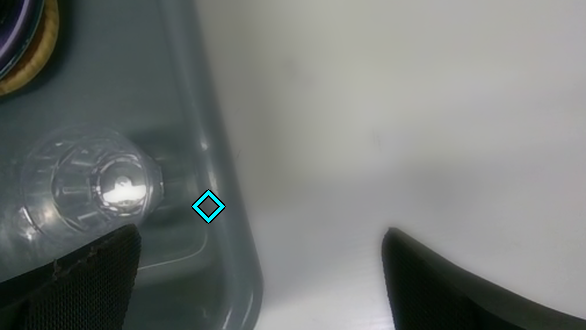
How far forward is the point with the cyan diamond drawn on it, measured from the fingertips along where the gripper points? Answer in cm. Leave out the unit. 6.4
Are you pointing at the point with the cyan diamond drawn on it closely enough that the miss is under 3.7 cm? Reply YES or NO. NO
